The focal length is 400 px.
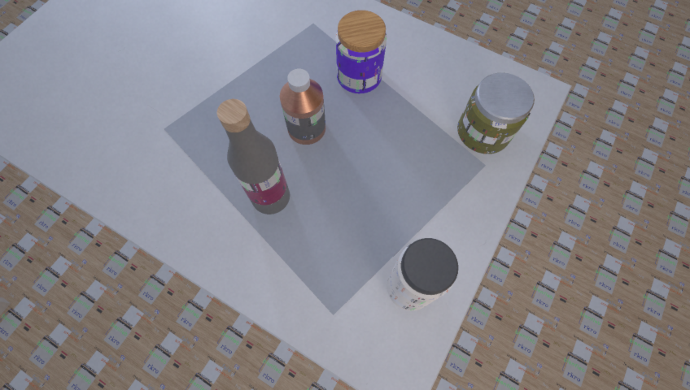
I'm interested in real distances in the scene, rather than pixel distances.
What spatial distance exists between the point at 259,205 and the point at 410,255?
248 mm

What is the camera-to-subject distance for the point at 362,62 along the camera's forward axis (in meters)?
0.614

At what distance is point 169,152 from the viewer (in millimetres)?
650

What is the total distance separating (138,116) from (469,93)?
1.860 ft

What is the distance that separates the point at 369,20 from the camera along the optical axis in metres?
0.604

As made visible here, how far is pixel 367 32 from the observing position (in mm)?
595

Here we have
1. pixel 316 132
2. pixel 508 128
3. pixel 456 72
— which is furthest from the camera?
pixel 456 72

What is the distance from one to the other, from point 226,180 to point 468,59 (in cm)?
47.5

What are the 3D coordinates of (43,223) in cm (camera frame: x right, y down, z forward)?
(-116.3, 11.1, 154.0)

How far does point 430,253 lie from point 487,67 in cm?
43.8

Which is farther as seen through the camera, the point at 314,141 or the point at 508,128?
the point at 314,141

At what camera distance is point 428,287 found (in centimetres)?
42.1

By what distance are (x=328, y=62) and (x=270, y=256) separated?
1.188 ft

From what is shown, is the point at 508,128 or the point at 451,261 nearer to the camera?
the point at 451,261

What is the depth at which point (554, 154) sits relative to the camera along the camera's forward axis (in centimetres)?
165.7

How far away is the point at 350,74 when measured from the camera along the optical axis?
64.4 cm

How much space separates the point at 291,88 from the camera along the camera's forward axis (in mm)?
549

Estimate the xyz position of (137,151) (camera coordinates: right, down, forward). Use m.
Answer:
(-0.339, -0.071, 0.651)

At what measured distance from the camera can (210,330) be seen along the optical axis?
4.574ft

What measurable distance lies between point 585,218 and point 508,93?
122.9cm

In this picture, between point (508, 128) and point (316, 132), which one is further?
point (316, 132)

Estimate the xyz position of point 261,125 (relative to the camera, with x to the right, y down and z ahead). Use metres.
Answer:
(-0.139, -0.116, 0.668)

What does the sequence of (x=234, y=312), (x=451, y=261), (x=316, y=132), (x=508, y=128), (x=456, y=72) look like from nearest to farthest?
(x=451, y=261), (x=508, y=128), (x=316, y=132), (x=456, y=72), (x=234, y=312)
